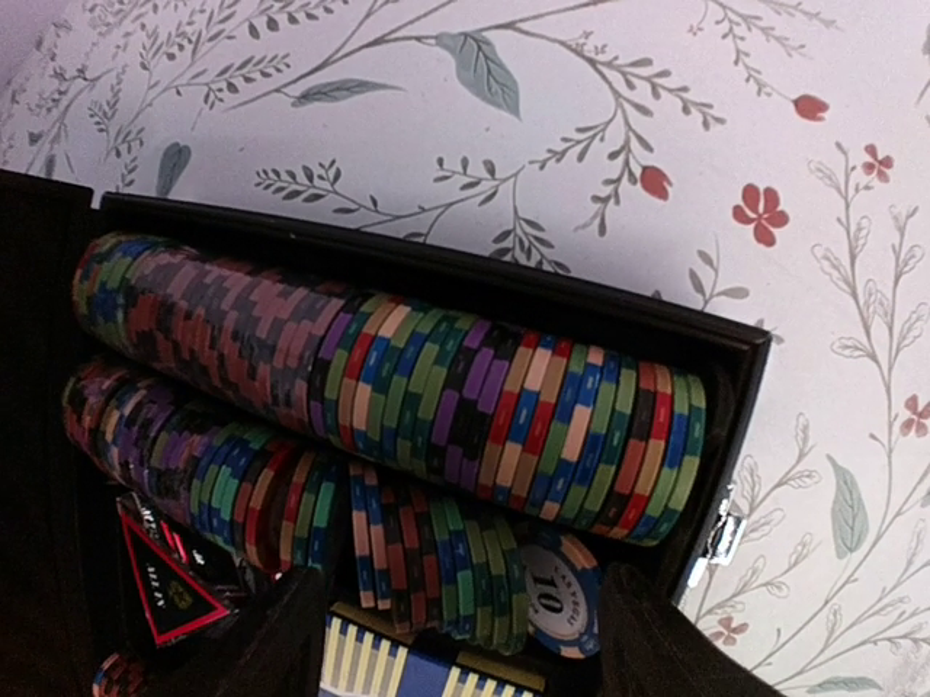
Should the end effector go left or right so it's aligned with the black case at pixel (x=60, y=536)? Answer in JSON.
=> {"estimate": "left"}
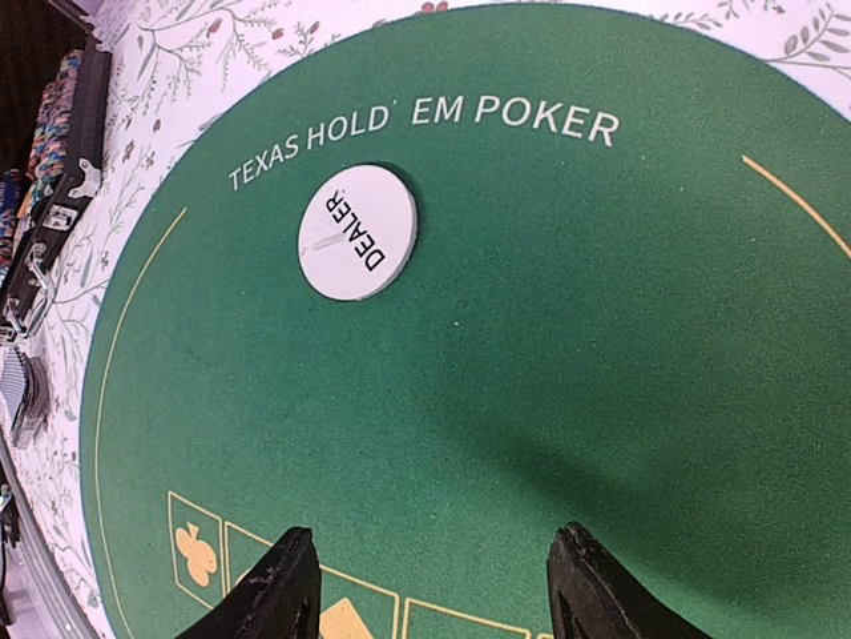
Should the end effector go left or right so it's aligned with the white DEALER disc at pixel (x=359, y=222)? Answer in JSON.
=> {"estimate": "left"}
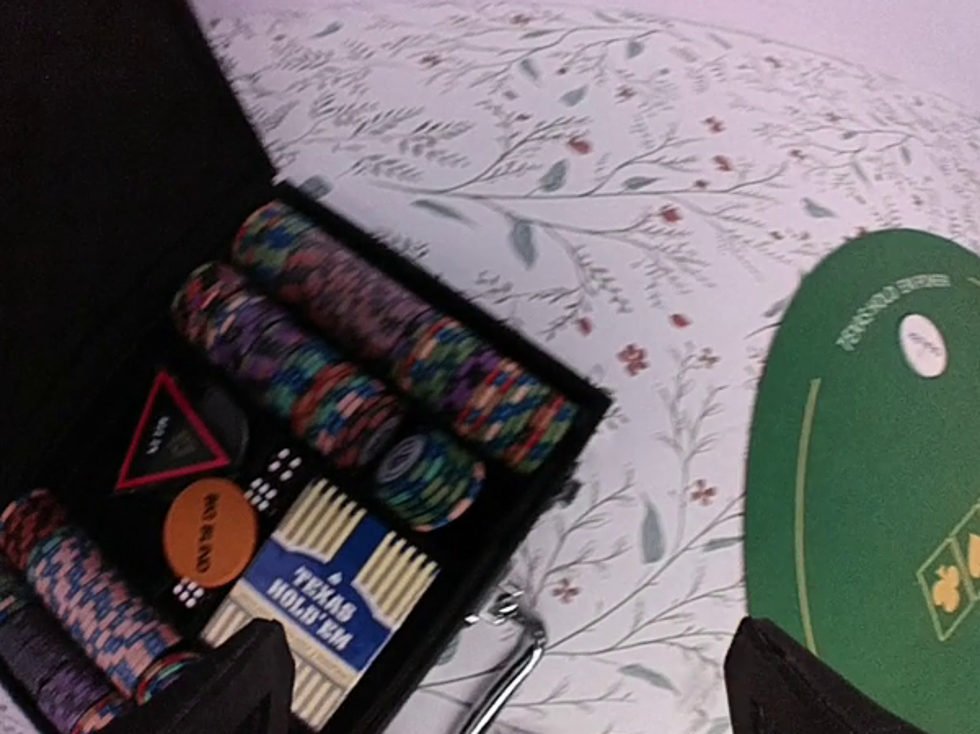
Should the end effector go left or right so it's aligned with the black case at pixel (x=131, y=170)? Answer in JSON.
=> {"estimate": "left"}
